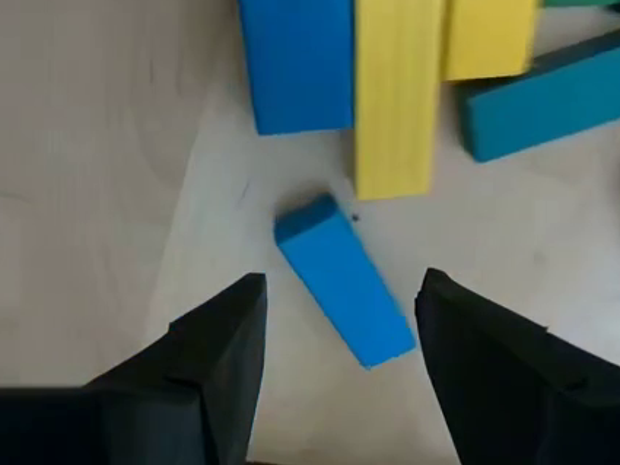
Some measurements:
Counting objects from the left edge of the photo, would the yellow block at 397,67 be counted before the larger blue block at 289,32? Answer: no
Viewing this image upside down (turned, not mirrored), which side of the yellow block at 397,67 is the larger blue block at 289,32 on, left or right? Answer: right
